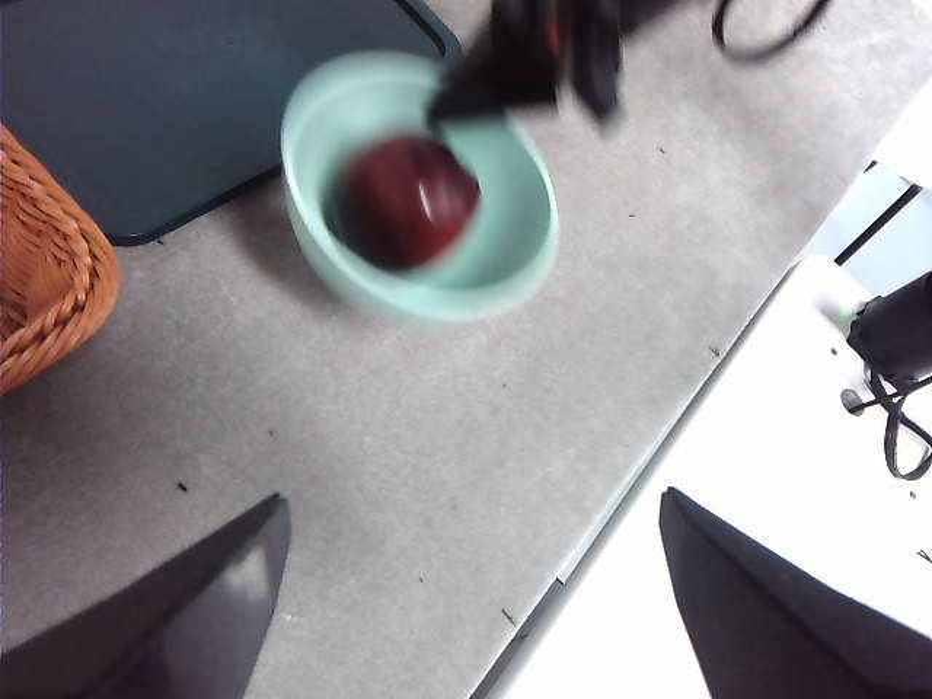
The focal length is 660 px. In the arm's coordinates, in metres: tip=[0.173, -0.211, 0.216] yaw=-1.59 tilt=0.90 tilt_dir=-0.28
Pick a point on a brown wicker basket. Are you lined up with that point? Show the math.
Brown wicker basket: pixel (60, 273)
Where the gripper would land if lowered straight down: (340, 628)
Offset right in the picture ~ -0.123 m
Offset up in the picture ~ 0.115 m
Picture right, in the arm's axes = (cos(yaw), sin(yaw)) = (cos(-1.59), sin(-1.59)) = (-0.019, -1.000)
Picture up, in the arm's axes = (-sin(yaw), cos(yaw)) = (1.000, -0.019)
Move = offset right * picture right + offset up * picture up = -0.123 * (-0.019, -1.000) + 0.115 * (1.000, -0.019) = (0.117, 0.121) m
Goal = tip + move = (0.173, -0.211) + (0.117, 0.121) = (0.290, -0.090) m
Distance to move = sqrt(0.117**2 + 0.121**2) = 0.168 m
Lined up (within 0.02 m)? 0.168 >= 0.02, so no
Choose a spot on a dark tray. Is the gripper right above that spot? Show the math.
Dark tray: pixel (147, 102)
Where the gripper would land if lowered straight down: (340, 628)
Offset right in the picture ~ -0.126 m
Offset up in the picture ~ 0.249 m
Picture right, in the arm's axes = (cos(yaw), sin(yaw)) = (cos(-1.59), sin(-1.59)) = (-0.019, -1.000)
Picture up, in the arm's axes = (-sin(yaw), cos(yaw)) = (1.000, -0.019)
Move = offset right * picture right + offset up * picture up = -0.126 * (-0.019, -1.000) + 0.249 * (1.000, -0.019) = (0.251, 0.121) m
Goal = tip + move = (0.173, -0.211) + (0.251, 0.121) = (0.424, -0.090) m
Distance to move = sqrt(0.251**2 + 0.121**2) = 0.279 m
Lined up (within 0.02 m)? 0.279 >= 0.02, so no
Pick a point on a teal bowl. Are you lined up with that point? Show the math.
Teal bowl: pixel (364, 98)
Where the gripper would land if lowered straight down: (340, 628)
Offset right in the picture ~ -0.019 m, after correcting for the viewing angle (in raw pixels, the point is right of the landing spot)
Offset up in the picture ~ 0.243 m
Picture right, in the arm's axes = (cos(yaw), sin(yaw)) = (cos(-1.59), sin(-1.59)) = (-0.019, -1.000)
Picture up, in the arm's axes = (-sin(yaw), cos(yaw)) = (1.000, -0.019)
Move = offset right * picture right + offset up * picture up = -0.019 * (-0.019, -1.000) + 0.243 * (1.000, -0.019) = (0.243, 0.014) m
Goal = tip + move = (0.173, -0.211) + (0.243, 0.014) = (0.416, -0.197) m
Distance to move = sqrt(0.243**2 + 0.014**2) = 0.243 m
Lined up (within 0.02 m)? 0.243 >= 0.02, so no
